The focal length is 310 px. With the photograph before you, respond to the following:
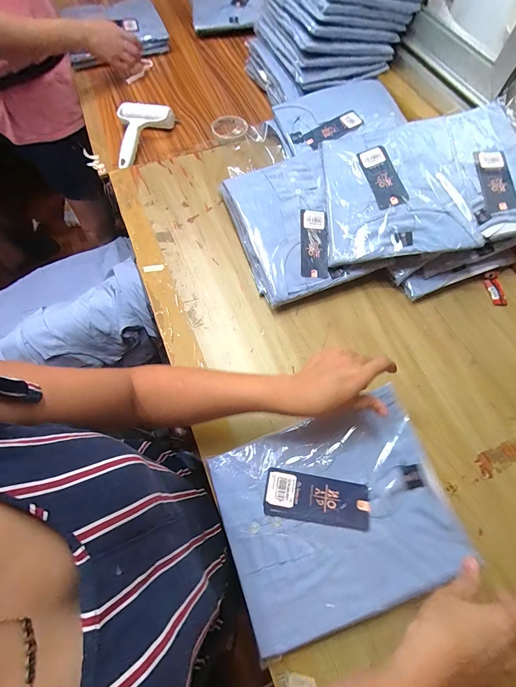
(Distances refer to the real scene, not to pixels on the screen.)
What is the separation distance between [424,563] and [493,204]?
1.693 feet

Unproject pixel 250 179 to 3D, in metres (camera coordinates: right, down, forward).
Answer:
(-0.014, -0.293, 0.554)

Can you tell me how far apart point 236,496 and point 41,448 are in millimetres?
234

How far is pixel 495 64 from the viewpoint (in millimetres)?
531

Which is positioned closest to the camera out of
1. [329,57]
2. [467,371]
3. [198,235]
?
[467,371]

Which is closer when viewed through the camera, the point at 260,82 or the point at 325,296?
the point at 325,296

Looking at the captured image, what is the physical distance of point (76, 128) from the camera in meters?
0.851

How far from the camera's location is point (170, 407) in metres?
0.331

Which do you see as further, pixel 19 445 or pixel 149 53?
pixel 149 53

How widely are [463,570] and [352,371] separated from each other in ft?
0.697

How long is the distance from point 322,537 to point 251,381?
7.69 inches

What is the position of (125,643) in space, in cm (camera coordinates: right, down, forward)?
(-7.7, 17.5, 18.2)

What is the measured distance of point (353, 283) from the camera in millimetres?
533

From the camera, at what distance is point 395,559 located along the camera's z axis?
339 millimetres

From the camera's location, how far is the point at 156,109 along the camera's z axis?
26.96 inches

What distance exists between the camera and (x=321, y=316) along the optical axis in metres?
0.508

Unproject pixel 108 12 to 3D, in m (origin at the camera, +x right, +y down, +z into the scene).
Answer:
(-0.392, -0.872, 0.812)

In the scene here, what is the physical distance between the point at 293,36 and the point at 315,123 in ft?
0.644

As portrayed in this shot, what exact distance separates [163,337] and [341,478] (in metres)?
0.325

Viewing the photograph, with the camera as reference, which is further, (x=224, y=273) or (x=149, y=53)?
(x=149, y=53)

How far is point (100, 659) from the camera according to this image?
16.9cm

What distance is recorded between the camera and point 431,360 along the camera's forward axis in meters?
0.481

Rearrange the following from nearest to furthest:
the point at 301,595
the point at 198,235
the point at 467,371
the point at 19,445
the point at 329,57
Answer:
the point at 19,445
the point at 301,595
the point at 467,371
the point at 198,235
the point at 329,57
